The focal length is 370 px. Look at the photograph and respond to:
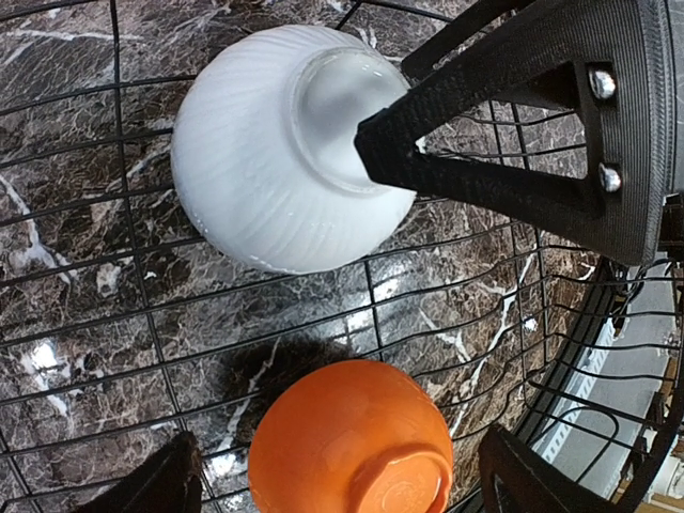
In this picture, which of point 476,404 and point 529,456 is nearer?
point 529,456

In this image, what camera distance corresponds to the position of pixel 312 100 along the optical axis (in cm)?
11.0

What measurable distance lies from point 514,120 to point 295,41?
254 mm

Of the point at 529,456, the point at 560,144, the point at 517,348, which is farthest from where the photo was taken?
the point at 560,144

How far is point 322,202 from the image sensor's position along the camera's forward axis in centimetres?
12.3

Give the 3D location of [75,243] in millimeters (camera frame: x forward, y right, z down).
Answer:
(151, -127, -7)

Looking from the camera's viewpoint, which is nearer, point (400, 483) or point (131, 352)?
point (400, 483)

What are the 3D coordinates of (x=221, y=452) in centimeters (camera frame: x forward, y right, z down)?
(18.3, -6.3, 11.1)

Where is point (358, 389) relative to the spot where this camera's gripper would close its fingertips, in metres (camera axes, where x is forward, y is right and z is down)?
(0.072, 0.010, 0.008)

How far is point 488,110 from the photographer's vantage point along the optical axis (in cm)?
27.6

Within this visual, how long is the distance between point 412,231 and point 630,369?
0.463 m

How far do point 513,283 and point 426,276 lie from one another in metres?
0.101

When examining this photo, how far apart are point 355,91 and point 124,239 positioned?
130 mm

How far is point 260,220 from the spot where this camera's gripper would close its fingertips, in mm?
79

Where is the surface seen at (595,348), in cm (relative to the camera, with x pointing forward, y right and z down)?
(35.5, 31.8, 11.0)

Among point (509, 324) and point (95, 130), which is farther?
point (509, 324)

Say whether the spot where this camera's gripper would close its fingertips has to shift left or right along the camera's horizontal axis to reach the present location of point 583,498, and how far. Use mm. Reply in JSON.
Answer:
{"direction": "right", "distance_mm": 47}

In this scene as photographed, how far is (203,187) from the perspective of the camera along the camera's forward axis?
125 mm

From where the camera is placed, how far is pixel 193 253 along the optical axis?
0.178 meters

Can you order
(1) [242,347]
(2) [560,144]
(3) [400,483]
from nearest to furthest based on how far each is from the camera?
1. (3) [400,483]
2. (1) [242,347]
3. (2) [560,144]

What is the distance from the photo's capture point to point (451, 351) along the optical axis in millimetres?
255

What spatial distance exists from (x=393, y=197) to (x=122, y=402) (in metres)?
0.167

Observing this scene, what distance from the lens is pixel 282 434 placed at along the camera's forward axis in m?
0.152

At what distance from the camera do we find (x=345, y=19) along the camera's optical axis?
0.691 ft

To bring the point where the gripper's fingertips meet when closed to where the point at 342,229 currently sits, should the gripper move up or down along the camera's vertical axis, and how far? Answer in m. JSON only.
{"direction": "up", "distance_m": 0.064}

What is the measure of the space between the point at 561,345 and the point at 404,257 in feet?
0.775

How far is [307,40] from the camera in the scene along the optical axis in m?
0.119
